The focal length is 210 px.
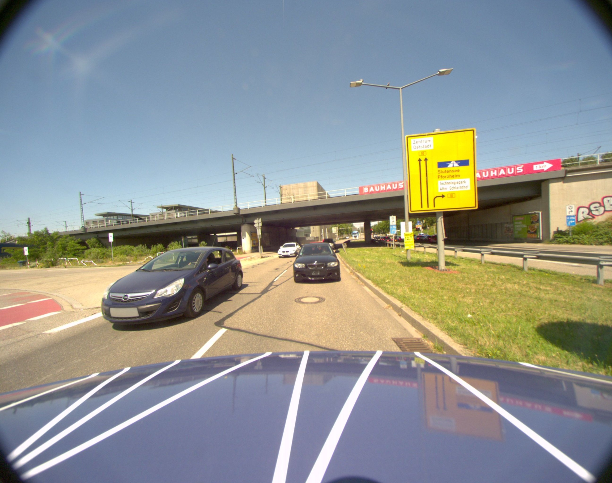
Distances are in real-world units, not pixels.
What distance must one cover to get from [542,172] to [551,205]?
10.2ft

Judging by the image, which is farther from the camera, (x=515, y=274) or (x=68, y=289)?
(x=68, y=289)

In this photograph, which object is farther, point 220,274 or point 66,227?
point 66,227

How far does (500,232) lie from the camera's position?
27406 millimetres

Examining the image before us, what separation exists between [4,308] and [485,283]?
1489 centimetres

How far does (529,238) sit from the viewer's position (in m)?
22.5

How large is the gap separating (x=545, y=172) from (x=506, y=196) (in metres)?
3.38

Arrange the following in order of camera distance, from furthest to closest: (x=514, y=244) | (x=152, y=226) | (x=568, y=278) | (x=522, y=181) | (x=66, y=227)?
(x=66, y=227) > (x=152, y=226) > (x=514, y=244) > (x=522, y=181) > (x=568, y=278)

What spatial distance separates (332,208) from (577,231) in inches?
912

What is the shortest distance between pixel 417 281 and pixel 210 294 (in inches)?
241

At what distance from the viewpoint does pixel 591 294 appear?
16.6 feet

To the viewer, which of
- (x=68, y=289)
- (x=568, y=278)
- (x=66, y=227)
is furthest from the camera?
(x=66, y=227)

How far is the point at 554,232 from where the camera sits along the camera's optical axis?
2010 centimetres

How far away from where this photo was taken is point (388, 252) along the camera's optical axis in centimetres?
1958

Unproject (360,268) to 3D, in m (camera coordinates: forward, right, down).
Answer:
(9.84, 2.45, 1.15)

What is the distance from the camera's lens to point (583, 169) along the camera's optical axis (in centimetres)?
1883

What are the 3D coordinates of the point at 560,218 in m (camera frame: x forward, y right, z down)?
(19.89, 23.42, -2.36)

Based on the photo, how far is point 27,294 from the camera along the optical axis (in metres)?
9.45

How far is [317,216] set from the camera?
3144 cm

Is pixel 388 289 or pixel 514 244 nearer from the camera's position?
pixel 388 289

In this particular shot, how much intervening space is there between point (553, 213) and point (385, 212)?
16.0 m

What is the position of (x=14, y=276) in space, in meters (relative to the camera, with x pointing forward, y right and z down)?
(17.43, -23.75, 2.67)

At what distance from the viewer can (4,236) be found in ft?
203
